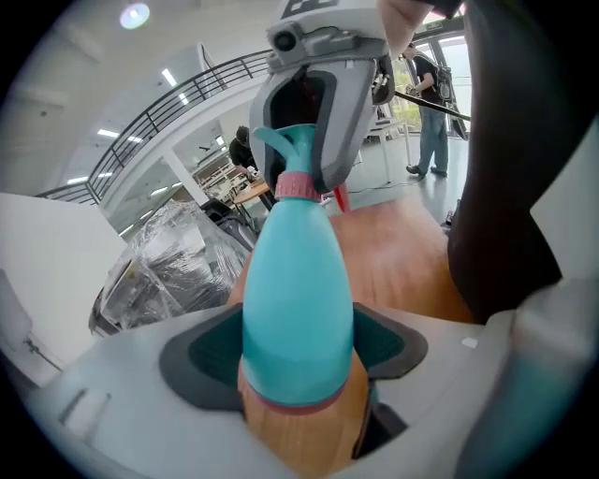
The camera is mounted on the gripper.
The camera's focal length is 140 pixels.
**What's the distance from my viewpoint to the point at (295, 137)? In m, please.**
It's about 0.077m away.

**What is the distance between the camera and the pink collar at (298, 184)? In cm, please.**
Its depth is about 7.3cm.

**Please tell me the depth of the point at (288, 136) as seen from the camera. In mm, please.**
Approximately 77mm.

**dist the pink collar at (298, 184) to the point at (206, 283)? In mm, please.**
That's roughly 553mm.

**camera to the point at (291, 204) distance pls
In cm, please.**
7.4cm, roughly.

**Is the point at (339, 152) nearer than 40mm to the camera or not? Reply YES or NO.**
NO.

